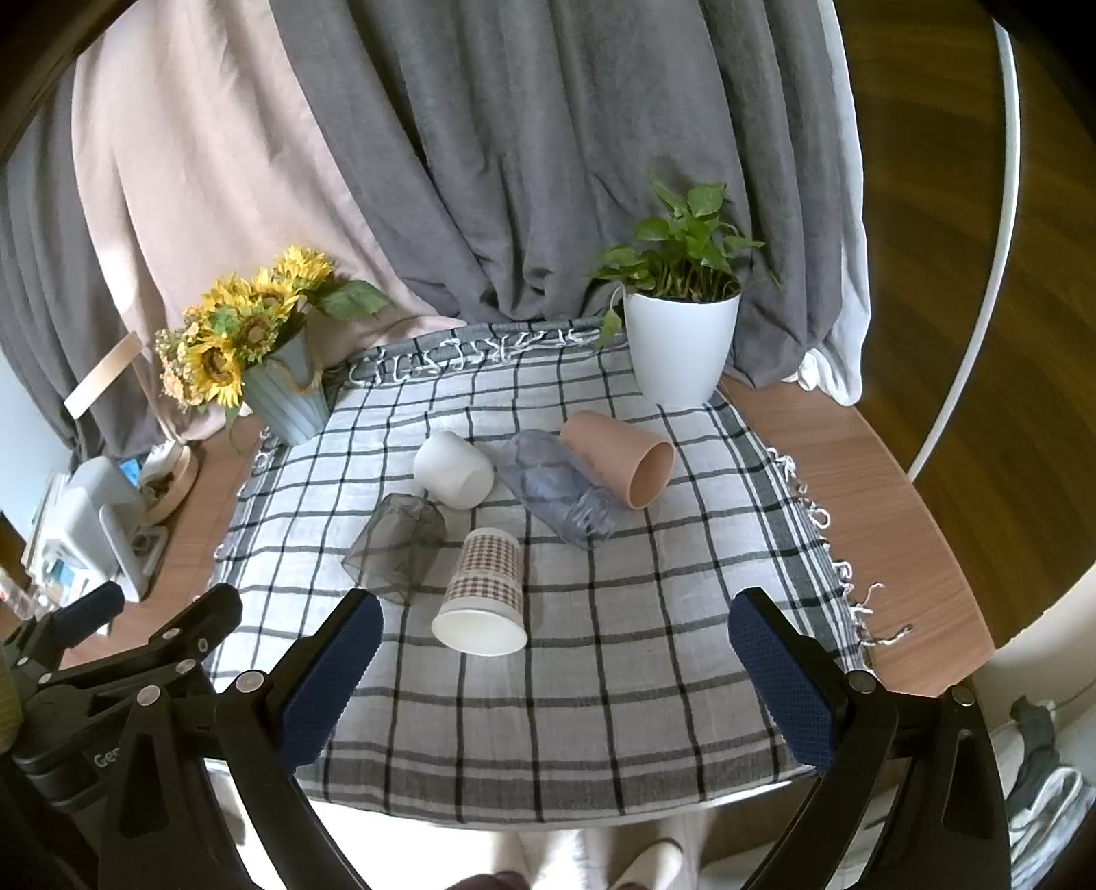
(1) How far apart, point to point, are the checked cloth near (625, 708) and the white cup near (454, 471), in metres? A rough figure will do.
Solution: 0.26
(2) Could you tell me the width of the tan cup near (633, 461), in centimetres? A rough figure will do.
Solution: 6
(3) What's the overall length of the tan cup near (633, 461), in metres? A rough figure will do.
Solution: 0.11
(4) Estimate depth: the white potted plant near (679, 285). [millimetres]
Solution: 446
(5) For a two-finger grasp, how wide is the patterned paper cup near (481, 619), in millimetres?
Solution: 60
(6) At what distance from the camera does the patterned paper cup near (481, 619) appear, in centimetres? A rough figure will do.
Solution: 29
